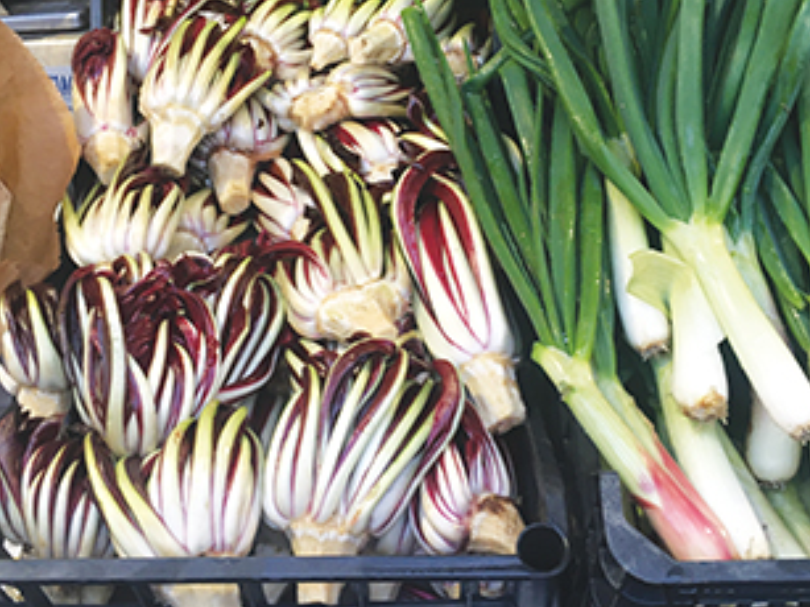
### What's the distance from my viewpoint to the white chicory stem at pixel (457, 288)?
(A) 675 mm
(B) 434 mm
A

